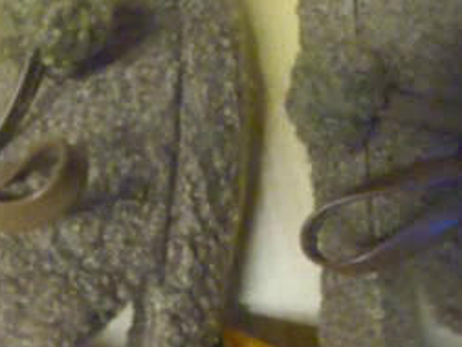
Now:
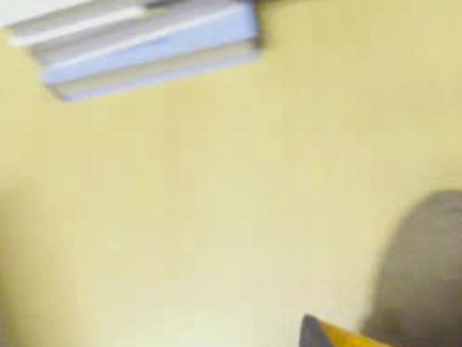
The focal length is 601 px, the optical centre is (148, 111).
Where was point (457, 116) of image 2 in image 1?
out of view
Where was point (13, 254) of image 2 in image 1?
out of view
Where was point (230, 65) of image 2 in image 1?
out of view
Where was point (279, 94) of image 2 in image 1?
out of view
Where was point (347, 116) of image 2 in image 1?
out of view
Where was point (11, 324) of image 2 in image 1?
out of view
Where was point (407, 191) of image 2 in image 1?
out of view
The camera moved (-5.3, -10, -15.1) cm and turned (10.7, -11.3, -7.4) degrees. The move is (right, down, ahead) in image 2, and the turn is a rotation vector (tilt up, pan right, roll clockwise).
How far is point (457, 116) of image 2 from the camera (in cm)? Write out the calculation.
Same point in image 1: out of view, so can't triangulate
Depth by eye ≈ 34.9 cm
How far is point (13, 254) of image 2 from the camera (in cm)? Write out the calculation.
Same point in image 1: out of view, so can't triangulate
Depth by eye ≈ 43.6 cm
